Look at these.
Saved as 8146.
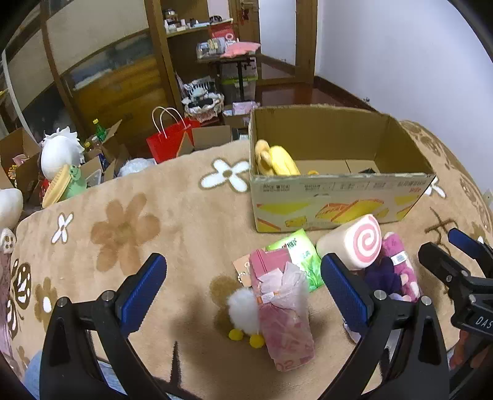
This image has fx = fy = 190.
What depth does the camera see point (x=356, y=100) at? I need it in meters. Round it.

1.4 m

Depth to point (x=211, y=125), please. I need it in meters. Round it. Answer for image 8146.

1.1 m

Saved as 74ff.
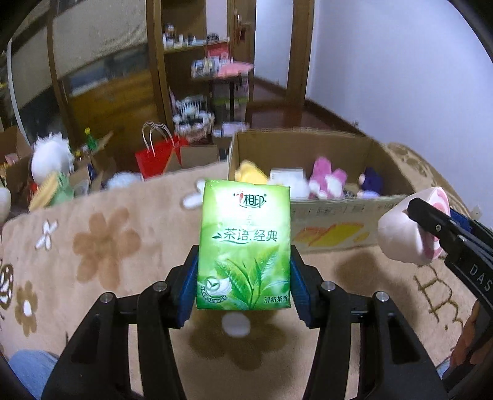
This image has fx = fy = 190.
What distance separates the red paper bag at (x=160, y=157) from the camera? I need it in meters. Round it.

0.7 m

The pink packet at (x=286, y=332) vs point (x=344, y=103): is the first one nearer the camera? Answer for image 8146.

Yes

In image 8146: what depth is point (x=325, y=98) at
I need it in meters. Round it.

1.6 m

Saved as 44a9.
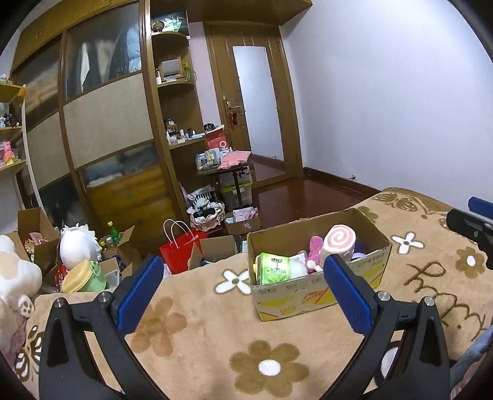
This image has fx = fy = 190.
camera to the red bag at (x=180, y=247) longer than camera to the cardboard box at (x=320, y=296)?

Yes

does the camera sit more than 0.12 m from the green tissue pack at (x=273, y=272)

Yes

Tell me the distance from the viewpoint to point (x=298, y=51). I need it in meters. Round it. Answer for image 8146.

1.5 m

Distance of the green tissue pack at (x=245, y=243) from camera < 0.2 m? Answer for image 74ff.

Yes

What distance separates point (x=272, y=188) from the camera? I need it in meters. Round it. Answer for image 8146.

0.2 m

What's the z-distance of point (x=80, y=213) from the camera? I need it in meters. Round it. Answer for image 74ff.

0.3 m

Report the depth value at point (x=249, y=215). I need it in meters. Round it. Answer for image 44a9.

1.3 m

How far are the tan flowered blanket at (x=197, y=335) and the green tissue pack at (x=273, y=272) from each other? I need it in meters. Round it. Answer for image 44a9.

0.2 m

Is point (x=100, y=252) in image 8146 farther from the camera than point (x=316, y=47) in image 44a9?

No

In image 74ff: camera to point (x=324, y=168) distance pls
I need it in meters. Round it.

0.3 m

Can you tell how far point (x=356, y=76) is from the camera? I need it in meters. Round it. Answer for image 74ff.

1.2 m

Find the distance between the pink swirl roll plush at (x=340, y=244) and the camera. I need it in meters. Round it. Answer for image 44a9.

0.3 m

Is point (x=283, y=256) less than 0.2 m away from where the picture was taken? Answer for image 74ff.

Yes

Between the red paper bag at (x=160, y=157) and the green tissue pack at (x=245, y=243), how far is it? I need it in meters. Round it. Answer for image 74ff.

0.7 m

